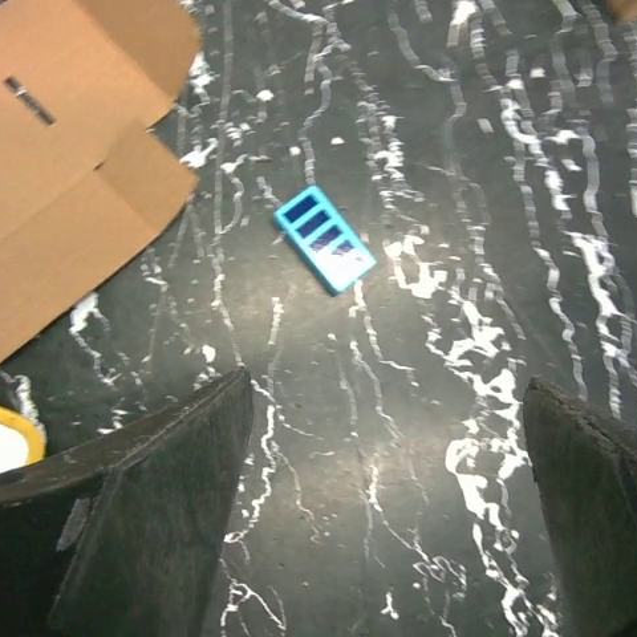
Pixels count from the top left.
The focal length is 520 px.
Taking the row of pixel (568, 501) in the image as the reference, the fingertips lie above it.
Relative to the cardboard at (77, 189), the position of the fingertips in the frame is lower.
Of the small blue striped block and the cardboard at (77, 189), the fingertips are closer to the small blue striped block.
